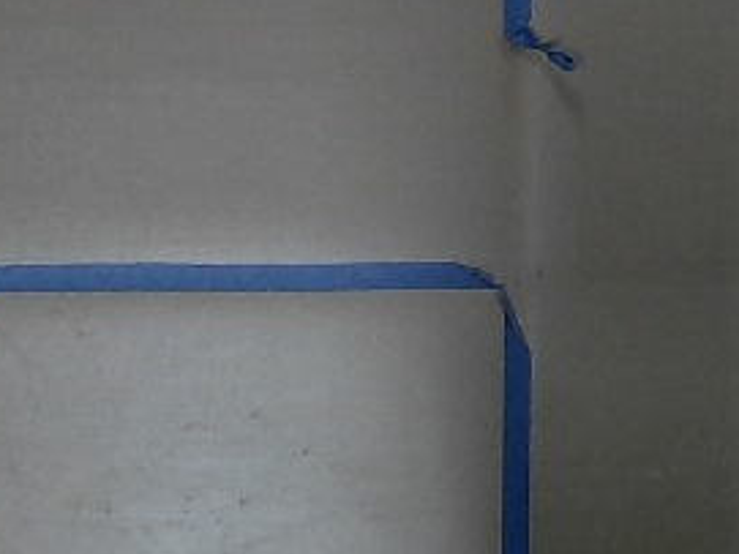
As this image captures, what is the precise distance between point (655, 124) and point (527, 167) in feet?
0.160

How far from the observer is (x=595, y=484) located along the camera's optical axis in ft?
1.524

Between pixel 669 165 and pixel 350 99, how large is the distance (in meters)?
0.118

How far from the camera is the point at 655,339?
45.9 centimetres

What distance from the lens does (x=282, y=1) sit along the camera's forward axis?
1.504 ft

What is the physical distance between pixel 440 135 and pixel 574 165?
0.050 meters

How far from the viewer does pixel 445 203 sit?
18.11 inches

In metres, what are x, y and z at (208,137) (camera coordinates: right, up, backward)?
(-0.058, 0.050, -0.464)

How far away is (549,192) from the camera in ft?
1.500

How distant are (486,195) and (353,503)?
0.125 m

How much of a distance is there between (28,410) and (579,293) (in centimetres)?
20.8

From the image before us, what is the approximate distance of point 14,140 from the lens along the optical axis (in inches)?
18.43

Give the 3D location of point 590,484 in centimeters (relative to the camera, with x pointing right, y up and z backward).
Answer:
(8.2, -7.7, -46.5)

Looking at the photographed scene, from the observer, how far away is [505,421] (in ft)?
1.524

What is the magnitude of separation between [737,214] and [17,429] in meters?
0.276

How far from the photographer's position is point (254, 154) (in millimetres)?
463

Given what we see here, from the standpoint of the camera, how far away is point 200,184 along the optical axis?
465mm

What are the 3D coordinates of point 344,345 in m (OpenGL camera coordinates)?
(-0.009, -0.025, -0.466)
